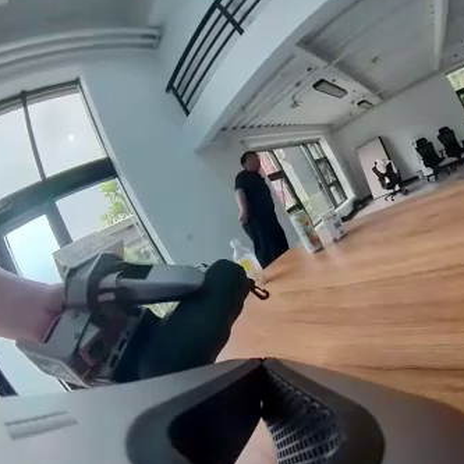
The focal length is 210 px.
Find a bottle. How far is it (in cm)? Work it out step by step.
Location: (247, 258)
Edges: (229, 243), (262, 276)
Apparent size = sqrt((262 - 229)^2 + (276 - 243)^2) = 47 px
Physical size: about 14.8 cm
Depth = focal length * physical size / apparent size = 210 * 14.8 / 47 = 66.1 cm
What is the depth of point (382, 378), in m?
0.167
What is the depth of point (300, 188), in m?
4.477
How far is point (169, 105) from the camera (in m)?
2.641
